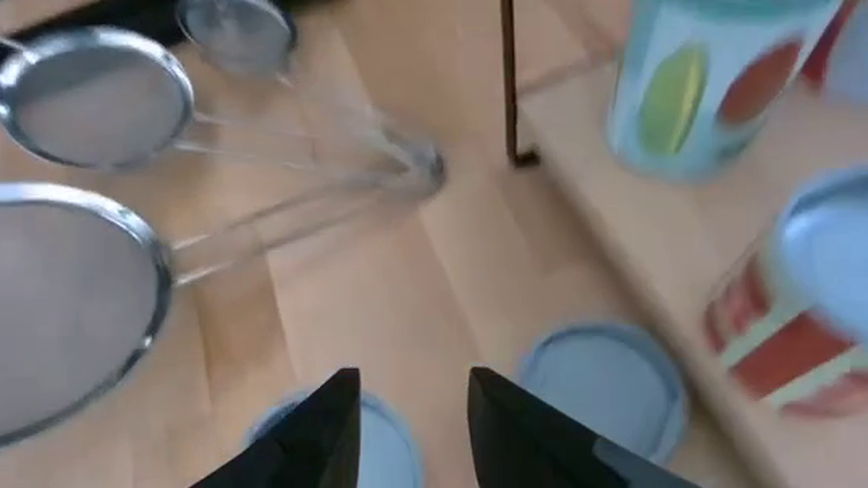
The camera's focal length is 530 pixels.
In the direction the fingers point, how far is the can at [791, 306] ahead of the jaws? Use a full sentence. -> The approach-axis offset between the TCP and the can at [791, 306] is 5 cm.
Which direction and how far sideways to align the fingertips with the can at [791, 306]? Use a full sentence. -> Compared with the fingertips, the can at [791, 306] sits off to the side by 12 cm to the right.
